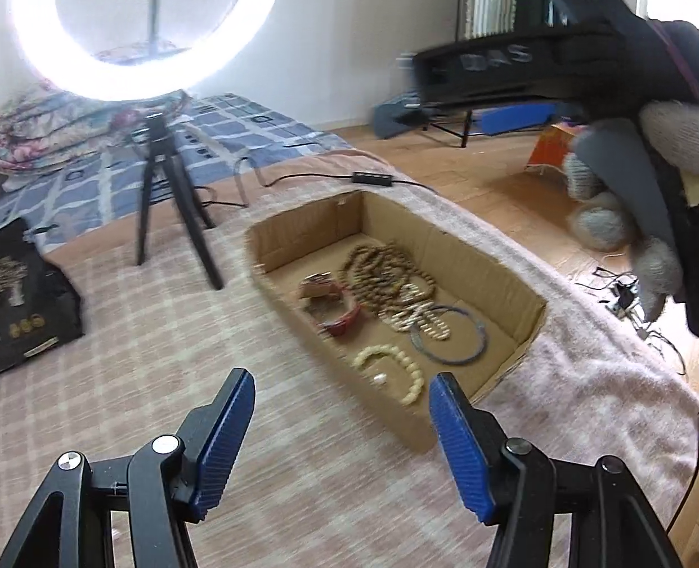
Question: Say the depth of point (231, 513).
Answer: 19.3 centimeters

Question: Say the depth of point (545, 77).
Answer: 8.3 centimeters

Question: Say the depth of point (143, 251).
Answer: 39.4 centimeters

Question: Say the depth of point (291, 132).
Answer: 84.8 centimeters

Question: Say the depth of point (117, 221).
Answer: 46.9 centimeters

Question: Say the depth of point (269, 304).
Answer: 34.4 centimeters

